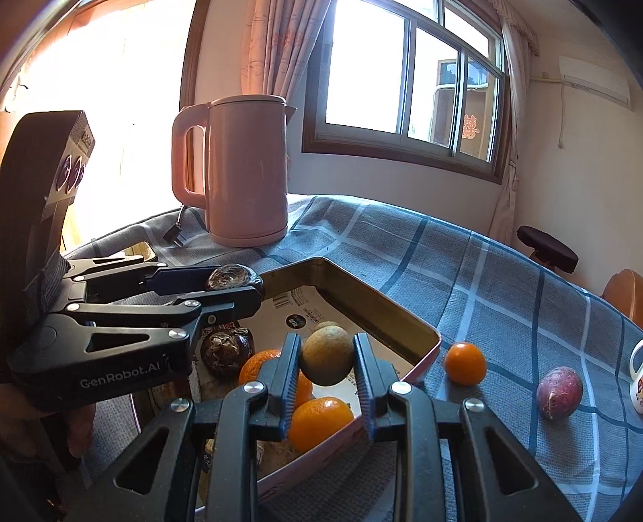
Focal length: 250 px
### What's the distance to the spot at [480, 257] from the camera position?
It's about 30.5 centimeters away.

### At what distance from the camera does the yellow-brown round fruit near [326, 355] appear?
It's about 10.4 centimeters away.

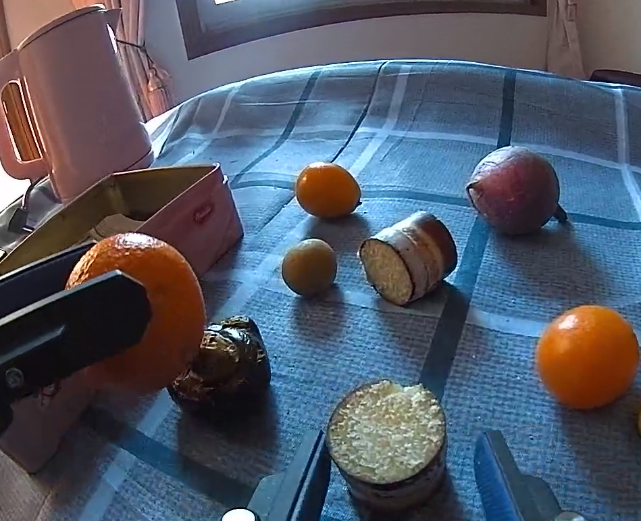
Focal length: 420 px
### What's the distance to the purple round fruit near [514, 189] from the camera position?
It's about 19.2 centimeters away.

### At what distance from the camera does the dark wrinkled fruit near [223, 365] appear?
It's about 14.4 centimeters away.

